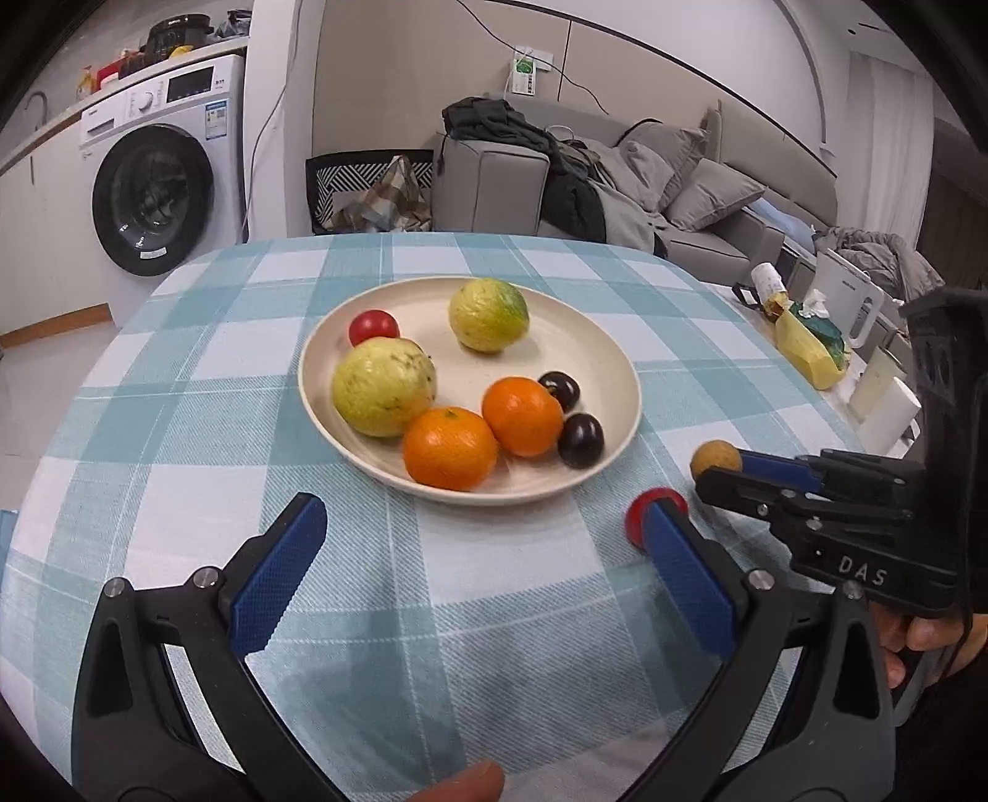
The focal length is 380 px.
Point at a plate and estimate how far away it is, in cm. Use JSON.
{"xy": [564, 340], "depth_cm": 26.9}
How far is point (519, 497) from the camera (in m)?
0.14
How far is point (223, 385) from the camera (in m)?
0.20
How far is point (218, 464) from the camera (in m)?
0.16
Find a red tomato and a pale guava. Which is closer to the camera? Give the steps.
Red tomato: at (368, 324), depth: about 21.6 cm
Pale guava: at (386, 380), depth: about 15.7 cm
Compare the depths: 15.7 < 21.6
Closer to the camera: pale guava
